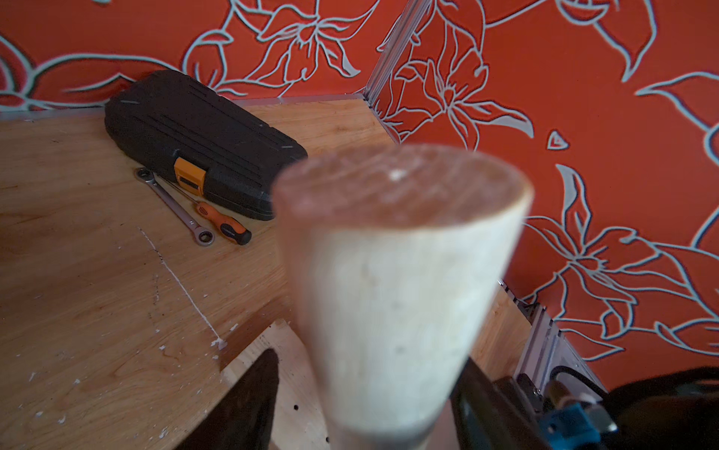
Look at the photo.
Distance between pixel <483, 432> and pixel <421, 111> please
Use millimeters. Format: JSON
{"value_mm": 740}
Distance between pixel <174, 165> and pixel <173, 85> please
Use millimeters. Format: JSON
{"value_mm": 122}
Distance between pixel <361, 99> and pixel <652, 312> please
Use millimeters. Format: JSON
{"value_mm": 804}
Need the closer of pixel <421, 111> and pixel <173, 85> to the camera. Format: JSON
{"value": "pixel <173, 85>"}
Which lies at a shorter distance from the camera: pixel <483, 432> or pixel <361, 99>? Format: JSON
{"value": "pixel <483, 432>"}
